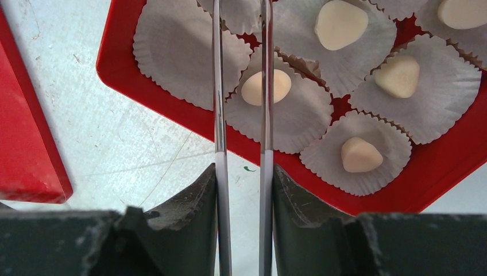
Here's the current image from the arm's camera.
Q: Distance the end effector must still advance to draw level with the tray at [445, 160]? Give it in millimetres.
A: 20
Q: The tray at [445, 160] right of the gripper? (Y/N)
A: Y.
